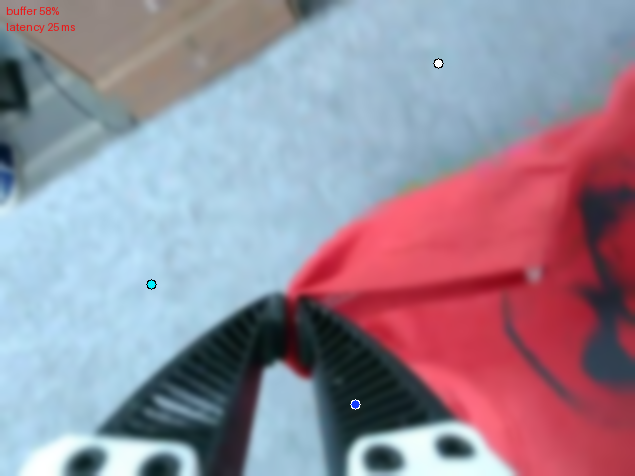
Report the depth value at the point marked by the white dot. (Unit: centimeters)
28cm

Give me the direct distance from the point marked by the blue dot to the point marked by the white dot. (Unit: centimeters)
24cm

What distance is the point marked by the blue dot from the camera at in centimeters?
9cm

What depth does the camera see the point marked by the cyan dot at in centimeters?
29cm

